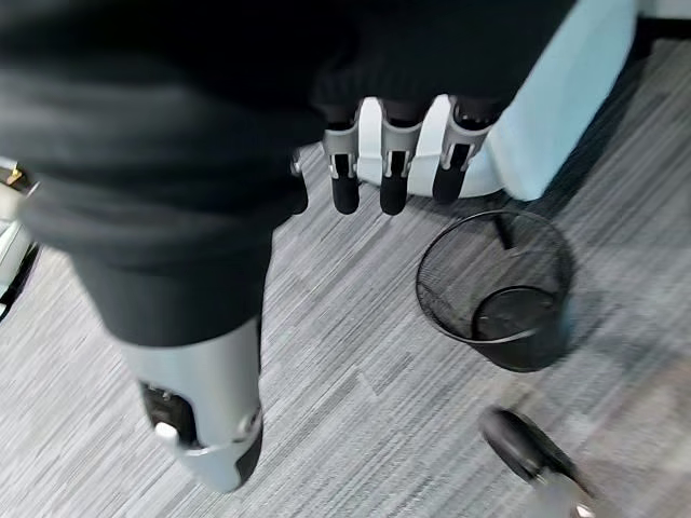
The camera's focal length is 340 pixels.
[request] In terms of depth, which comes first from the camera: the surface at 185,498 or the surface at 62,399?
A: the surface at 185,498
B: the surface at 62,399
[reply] A
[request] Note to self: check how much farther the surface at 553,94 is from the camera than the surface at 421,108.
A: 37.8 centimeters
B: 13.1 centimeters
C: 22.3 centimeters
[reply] A
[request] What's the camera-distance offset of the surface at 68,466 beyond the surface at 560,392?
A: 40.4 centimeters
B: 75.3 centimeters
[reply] B
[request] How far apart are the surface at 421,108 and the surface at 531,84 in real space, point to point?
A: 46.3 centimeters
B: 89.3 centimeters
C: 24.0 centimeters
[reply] A
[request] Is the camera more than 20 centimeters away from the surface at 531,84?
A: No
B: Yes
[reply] B
